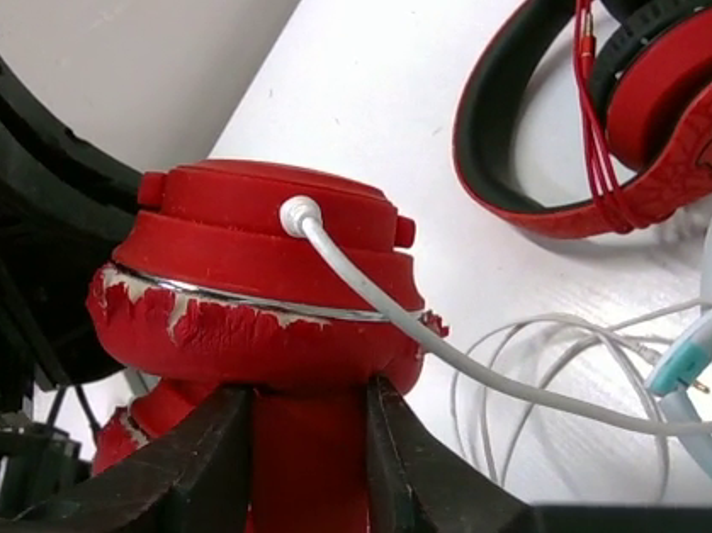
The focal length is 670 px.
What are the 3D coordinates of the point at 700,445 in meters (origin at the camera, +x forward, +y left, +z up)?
(0.235, -0.122, -0.064)

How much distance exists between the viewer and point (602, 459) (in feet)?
1.03

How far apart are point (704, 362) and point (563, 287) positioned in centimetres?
11.8

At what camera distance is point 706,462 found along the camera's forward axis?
232mm

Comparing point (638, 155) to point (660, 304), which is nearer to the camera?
point (638, 155)

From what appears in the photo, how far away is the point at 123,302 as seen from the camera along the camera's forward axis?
5.23 inches

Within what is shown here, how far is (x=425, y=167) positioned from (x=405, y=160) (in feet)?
0.08

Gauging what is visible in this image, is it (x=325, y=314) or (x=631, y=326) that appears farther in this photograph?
(x=631, y=326)

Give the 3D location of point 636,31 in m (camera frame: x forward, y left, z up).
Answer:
(0.286, -0.117, 0.098)

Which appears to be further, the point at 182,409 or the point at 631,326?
the point at 631,326

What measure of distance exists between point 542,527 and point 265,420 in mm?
94

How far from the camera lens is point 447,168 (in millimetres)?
455

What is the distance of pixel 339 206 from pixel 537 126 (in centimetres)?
30.7

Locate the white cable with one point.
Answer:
(461,362)

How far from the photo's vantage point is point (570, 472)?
0.32 metres

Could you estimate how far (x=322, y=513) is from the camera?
130mm

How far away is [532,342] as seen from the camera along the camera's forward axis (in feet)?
1.19

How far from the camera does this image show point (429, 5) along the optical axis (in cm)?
53.5
